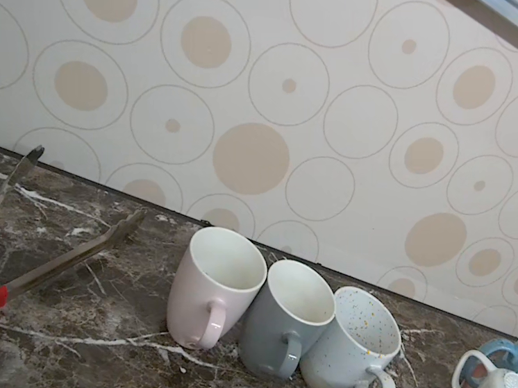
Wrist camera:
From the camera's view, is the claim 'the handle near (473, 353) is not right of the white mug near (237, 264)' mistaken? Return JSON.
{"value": "yes"}

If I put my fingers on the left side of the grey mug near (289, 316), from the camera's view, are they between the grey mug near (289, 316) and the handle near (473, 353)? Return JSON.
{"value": "no"}

